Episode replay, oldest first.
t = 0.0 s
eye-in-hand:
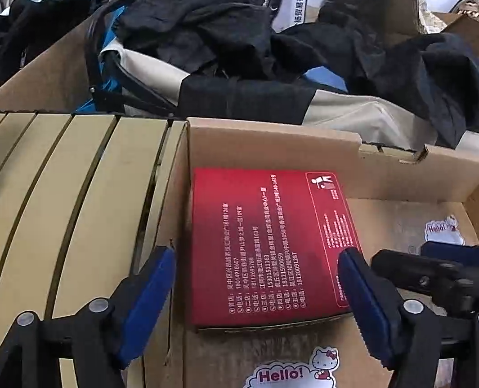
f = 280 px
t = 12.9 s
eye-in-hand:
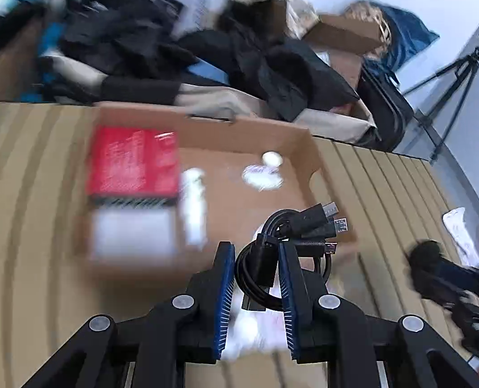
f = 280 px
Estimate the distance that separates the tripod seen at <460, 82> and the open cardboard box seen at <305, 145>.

100.8 cm

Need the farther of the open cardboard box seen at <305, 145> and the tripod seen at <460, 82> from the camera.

the tripod

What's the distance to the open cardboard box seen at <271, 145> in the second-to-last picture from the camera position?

18.5 cm

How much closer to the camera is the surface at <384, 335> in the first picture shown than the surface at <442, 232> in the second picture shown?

45.1 cm

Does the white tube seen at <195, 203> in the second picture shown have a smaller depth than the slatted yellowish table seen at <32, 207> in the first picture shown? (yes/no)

no

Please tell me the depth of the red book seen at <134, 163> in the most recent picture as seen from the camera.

30.8 cm

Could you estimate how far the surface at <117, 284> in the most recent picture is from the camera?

26.0 cm

